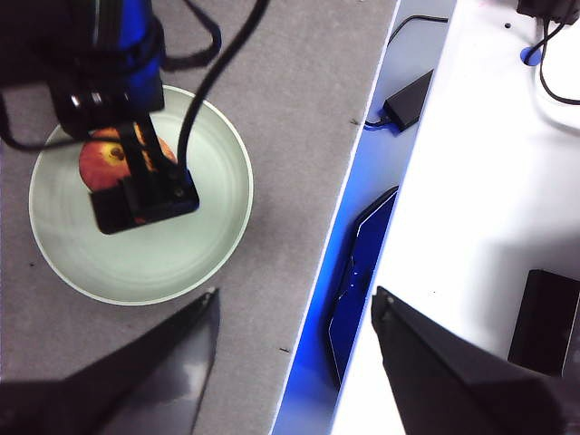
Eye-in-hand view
Q: Distance of the point at (172,349) from the lens?
A: approximately 9.2cm
Q: How far off is the green plate at (208,227) from whoever took this picture?
A: approximately 37.7cm
Q: The point at (91,80) — depth?
A: approximately 21.4cm
